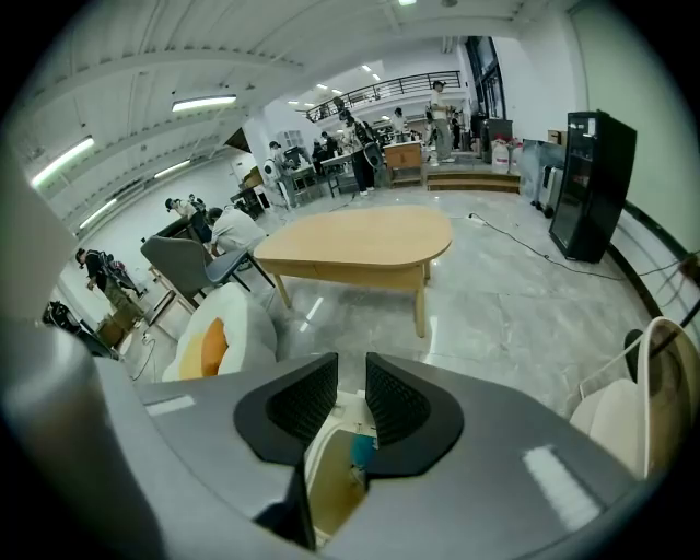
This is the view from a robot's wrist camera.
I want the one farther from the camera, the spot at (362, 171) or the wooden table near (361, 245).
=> the spot at (362, 171)
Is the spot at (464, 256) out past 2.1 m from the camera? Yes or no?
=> no
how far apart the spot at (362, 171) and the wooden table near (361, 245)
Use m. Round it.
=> roughly 2.8 m
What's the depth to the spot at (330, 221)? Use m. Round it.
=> roughly 0.9 m
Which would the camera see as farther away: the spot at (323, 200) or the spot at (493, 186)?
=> the spot at (323, 200)
